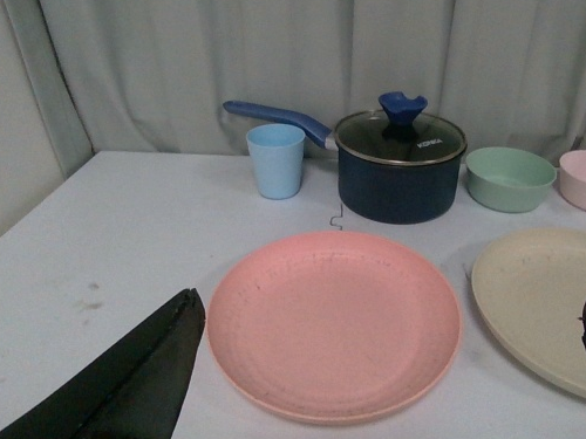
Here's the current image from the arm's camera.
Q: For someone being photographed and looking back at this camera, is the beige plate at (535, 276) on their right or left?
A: Left.
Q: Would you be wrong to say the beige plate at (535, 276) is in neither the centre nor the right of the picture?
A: Yes.
